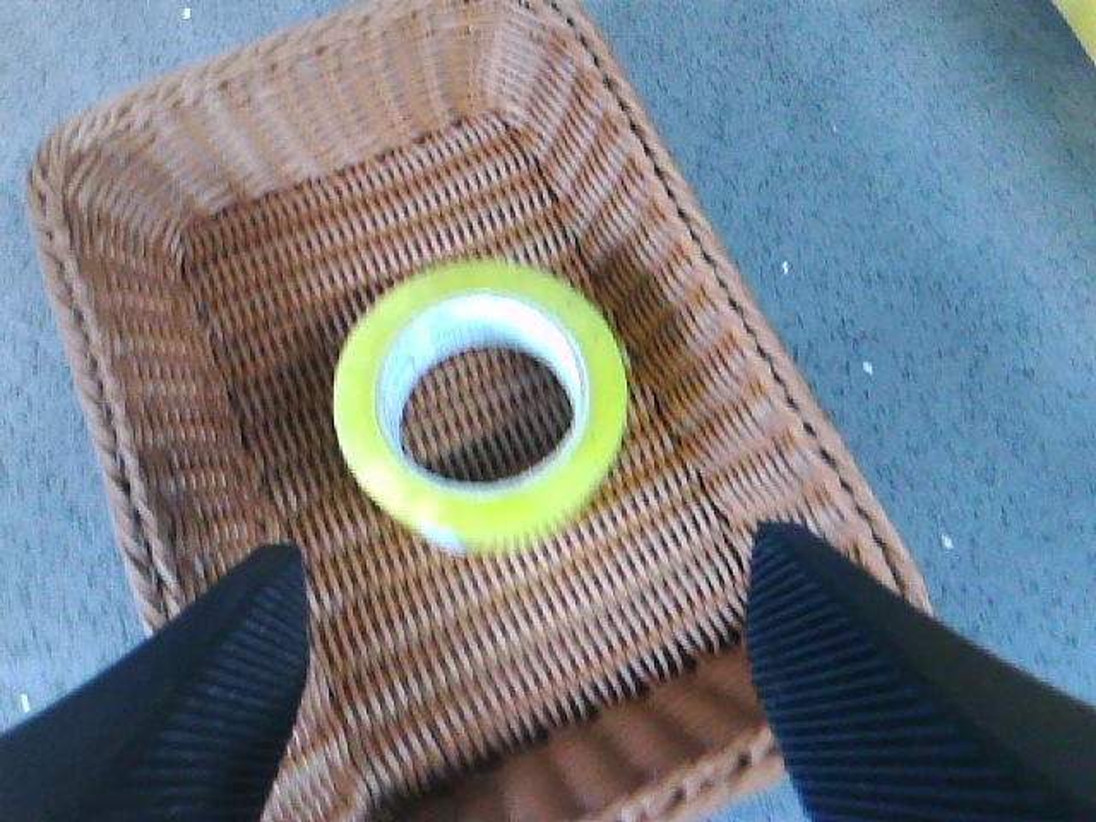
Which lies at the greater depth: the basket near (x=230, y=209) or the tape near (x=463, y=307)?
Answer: The basket
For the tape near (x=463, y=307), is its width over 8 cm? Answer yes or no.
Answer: Yes
